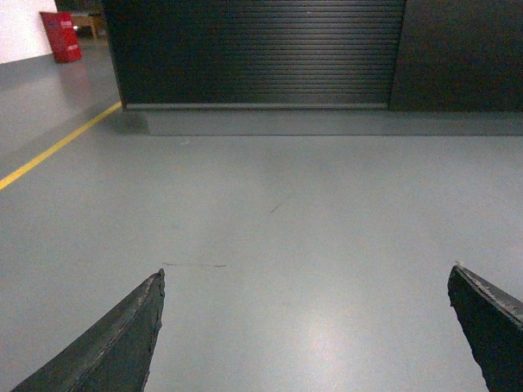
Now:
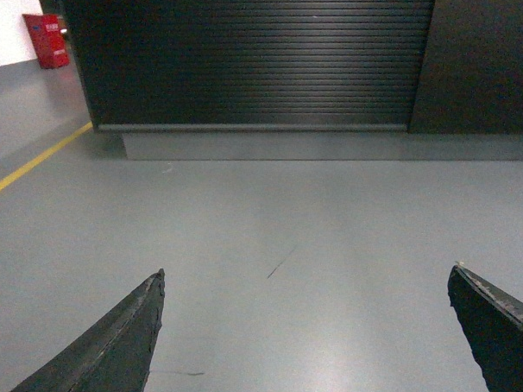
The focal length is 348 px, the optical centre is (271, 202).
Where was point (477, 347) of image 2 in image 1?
on the gripper
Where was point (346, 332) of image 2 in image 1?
[336, 278]
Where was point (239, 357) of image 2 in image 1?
[247, 295]
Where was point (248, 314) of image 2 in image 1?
[253, 265]
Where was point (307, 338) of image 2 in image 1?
[304, 281]
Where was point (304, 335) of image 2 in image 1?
[301, 280]
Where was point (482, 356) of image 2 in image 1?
on the gripper
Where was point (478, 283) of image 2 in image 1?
on the gripper
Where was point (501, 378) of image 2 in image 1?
on the gripper
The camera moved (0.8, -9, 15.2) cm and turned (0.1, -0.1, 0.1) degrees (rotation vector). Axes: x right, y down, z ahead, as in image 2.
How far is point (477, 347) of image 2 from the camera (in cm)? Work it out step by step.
In image 1: it moves with the camera, so can't triangulate
Estimated depth ≈ 8.4 cm
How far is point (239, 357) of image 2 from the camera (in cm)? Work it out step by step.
In image 1: (247, 295)
Lens distortion: small
Without the rotation = (247, 295) rotated by (-0.1, 0.1, -0.1) degrees = (248, 296)
Disparity in y = 296 - 357 = -61 px
Pixels from centre = 296 - 202 = 94 px
Depth = (focal length · move down - pixels from centre · move ahead) / disparity = (348 · (-9) - 94 · 15.2) / (-61) = (-3132 - 1428.8) / (-61) = -4560.8 / (-61) = 74.8 cm
